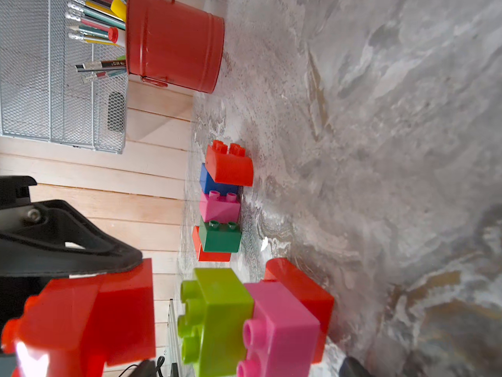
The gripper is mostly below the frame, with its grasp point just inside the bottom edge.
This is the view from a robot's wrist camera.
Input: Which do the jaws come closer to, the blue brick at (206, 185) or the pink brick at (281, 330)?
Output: The pink brick.
